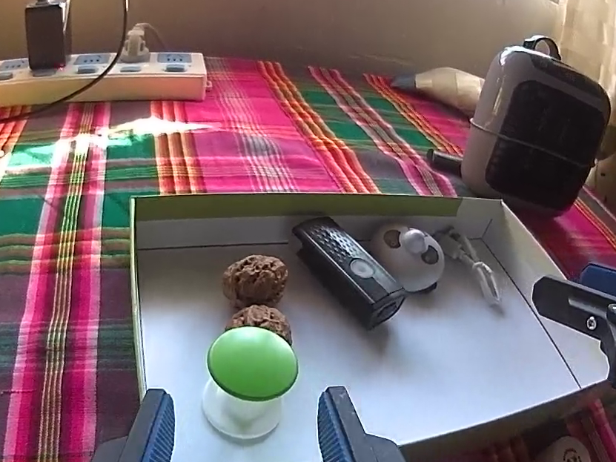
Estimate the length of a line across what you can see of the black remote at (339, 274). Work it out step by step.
True size ≈ 2.9 cm
Endpoints: (326, 288), (365, 249)
Apparent size = √((365 − 326)² + (288 − 249)²) = 55 px
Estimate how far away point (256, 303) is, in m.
0.21
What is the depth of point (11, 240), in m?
0.24
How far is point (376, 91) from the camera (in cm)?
49.9
